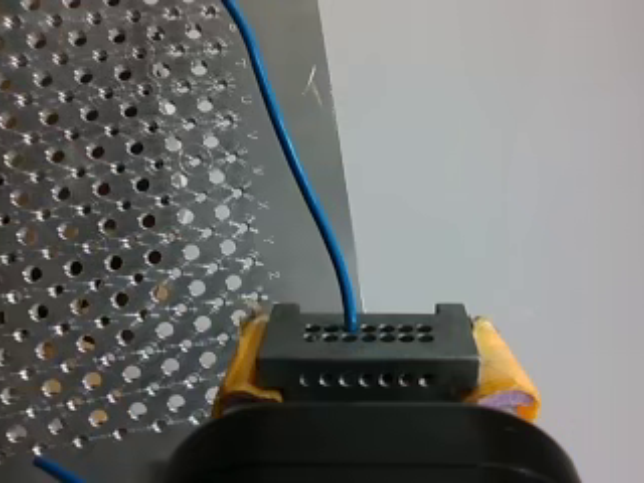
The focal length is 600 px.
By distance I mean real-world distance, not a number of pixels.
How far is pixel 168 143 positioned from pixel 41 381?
14.1 cm

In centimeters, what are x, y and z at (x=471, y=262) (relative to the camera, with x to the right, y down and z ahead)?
(9.5, 1.3, 37.8)

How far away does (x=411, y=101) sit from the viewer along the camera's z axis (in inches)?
14.73

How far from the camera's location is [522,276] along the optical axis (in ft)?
1.263

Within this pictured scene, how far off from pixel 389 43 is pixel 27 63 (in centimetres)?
20.2

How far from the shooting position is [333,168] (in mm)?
354

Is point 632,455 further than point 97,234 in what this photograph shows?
Yes

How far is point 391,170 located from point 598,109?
5.98 inches

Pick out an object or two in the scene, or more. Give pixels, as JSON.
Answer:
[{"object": "black connector", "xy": [369, 353]}]

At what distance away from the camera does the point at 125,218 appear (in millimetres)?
333

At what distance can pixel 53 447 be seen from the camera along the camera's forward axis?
1.058 feet

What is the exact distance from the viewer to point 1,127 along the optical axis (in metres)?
0.325

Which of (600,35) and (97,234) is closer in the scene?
(97,234)

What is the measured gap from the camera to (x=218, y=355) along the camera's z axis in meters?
0.338

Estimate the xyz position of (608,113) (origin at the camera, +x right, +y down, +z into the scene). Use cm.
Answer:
(19.3, -8.6, 40.0)

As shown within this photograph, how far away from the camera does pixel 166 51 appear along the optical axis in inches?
13.41

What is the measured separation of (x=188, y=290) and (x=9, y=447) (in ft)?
0.389

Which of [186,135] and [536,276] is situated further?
[536,276]
